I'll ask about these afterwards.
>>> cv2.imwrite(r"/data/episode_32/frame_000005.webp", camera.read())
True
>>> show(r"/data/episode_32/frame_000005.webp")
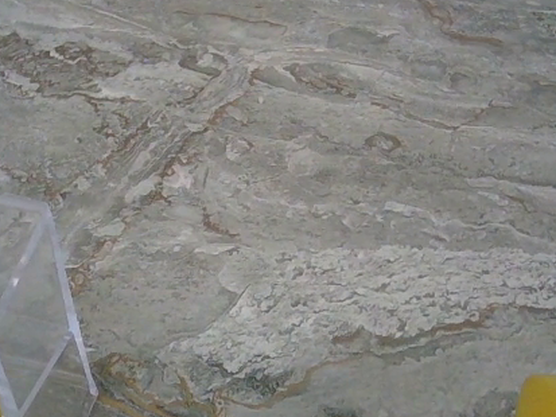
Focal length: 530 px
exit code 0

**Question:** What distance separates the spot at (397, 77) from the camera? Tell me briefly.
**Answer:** It's 25.3 centimeters away.

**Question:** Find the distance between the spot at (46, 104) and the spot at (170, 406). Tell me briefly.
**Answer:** It comes to 16.7 centimeters.

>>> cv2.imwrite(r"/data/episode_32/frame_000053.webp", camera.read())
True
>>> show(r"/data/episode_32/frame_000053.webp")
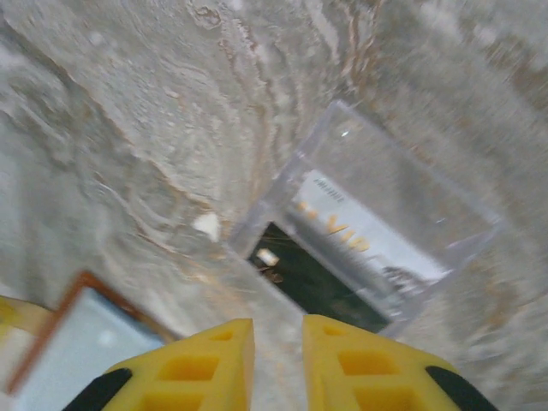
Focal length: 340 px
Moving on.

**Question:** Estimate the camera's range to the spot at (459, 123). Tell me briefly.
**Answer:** 22.6 centimeters, roughly.

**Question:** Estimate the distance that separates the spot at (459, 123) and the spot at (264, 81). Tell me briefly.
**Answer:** I get 13.9 centimeters.

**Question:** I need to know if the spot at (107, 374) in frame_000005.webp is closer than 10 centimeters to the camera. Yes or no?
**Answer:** no

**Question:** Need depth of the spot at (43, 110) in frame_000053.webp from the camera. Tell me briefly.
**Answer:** Looks like 26.6 centimeters.

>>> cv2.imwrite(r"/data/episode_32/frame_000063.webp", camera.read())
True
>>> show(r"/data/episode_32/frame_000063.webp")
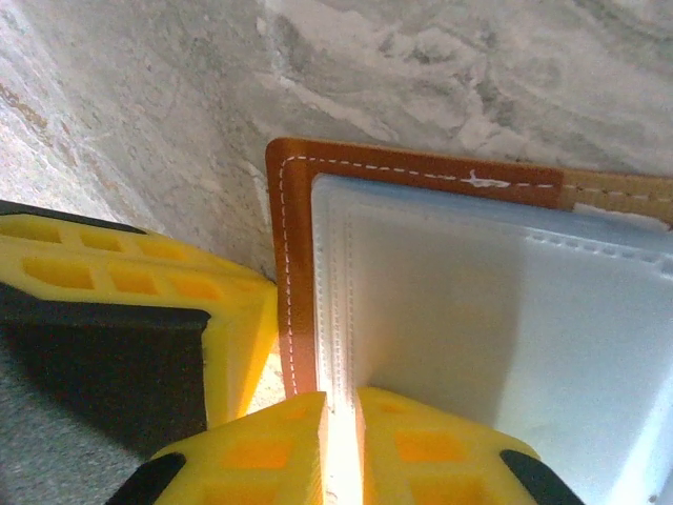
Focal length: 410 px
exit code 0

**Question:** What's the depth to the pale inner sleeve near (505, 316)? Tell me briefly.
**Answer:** Maybe 7.1 centimeters.

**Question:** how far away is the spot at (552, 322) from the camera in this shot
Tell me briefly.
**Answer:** About 6.7 centimeters from the camera.

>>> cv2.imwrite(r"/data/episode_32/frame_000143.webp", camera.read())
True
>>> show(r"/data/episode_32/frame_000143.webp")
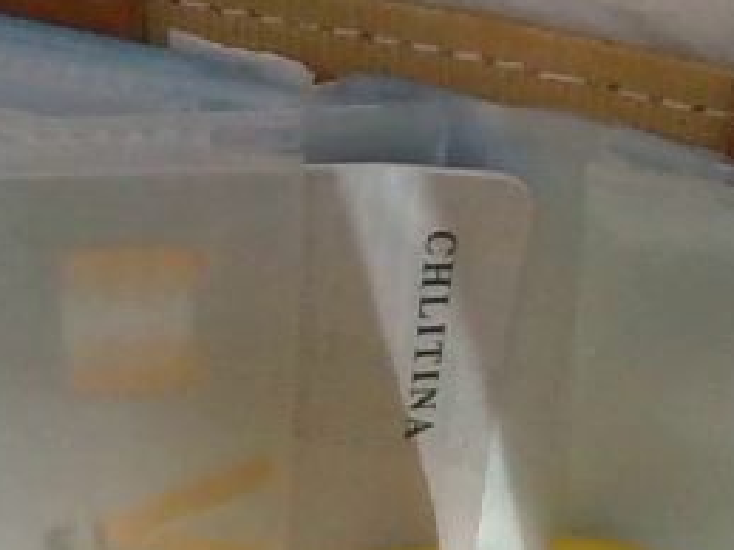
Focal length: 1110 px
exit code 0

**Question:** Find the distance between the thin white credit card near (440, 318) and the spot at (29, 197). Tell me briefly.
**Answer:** Best guess: 3.0 centimeters.

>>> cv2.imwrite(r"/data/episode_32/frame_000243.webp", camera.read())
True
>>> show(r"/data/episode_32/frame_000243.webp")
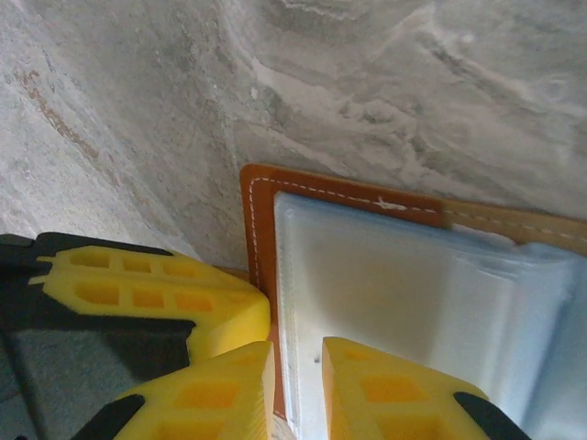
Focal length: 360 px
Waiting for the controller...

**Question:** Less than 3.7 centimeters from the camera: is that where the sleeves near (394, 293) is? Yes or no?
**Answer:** no

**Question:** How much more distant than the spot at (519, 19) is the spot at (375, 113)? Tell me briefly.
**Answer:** Roughly 2.0 centimeters farther from the camera.

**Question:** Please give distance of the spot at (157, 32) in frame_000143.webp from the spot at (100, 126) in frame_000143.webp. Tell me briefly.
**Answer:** That's roughly 1.5 centimeters.

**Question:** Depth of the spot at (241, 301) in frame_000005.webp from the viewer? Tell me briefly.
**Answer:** It's roughly 17.9 centimeters from the lens.

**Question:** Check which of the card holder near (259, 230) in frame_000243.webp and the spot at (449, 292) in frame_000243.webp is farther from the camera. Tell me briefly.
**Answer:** The card holder near (259, 230) in frame_000243.webp is deeper.

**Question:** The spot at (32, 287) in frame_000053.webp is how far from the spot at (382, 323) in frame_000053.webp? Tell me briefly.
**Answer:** Around 25.3 centimeters.

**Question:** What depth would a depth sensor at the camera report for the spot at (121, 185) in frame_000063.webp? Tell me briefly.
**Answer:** Its depth is about 12.8 centimeters.

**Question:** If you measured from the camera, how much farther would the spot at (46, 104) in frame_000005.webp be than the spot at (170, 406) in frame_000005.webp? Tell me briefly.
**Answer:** Around 9.5 centimeters, I think.

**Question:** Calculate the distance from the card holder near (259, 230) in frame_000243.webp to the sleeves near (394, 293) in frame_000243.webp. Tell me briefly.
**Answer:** Just about 4.5 centimeters.

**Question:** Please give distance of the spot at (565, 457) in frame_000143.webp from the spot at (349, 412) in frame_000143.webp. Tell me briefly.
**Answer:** Somewhere around 1.8 centimeters.

